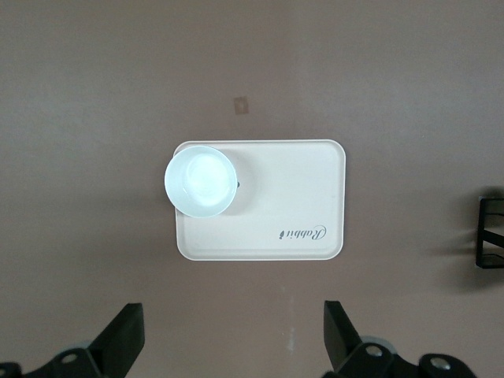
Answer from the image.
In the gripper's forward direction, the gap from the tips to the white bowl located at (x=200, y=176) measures 15 inches.
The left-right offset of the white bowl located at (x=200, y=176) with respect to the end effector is 3 inches to the left.
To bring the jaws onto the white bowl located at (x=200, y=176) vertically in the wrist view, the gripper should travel 2 inches up.
